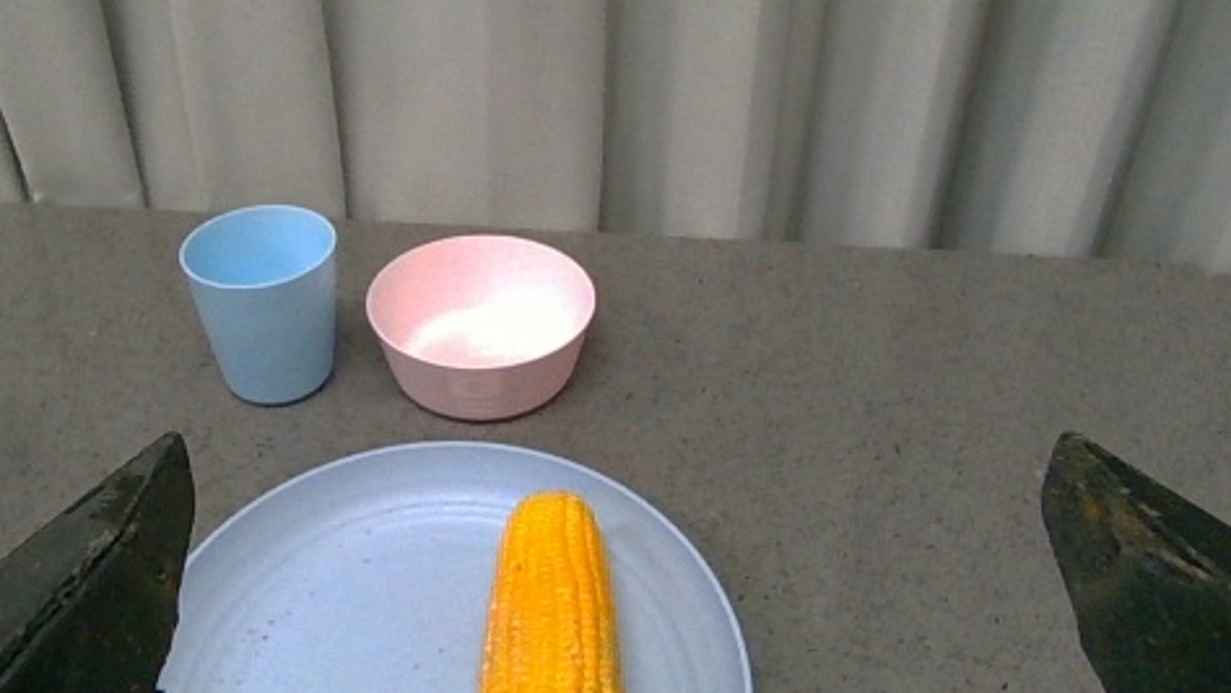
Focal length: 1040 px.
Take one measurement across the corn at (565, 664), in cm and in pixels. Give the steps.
Actual span ≈ 4.6 cm
Edge pixels: (484, 664), (619, 664)
Span in the image = 619 - 484 = 135 px
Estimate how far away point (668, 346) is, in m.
0.58
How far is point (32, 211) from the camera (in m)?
0.72
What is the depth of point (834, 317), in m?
0.60
